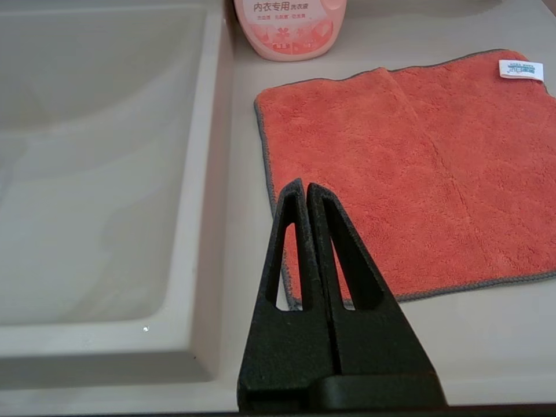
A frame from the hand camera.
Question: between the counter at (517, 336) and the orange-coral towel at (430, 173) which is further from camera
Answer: The orange-coral towel.

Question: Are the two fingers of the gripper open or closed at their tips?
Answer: The gripper fingers are closed, or very nearly so, at their tips.

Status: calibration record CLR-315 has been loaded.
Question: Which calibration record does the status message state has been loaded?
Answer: The status message states that calibration record CLR-315 has been loaded.

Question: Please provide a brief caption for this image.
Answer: Gripper above cloth beside white basin

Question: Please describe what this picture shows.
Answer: A black gripper is positioned above a white surface on which an orange-red cloth is laid, with a white basin to the left and part of a pink bottle at the top.

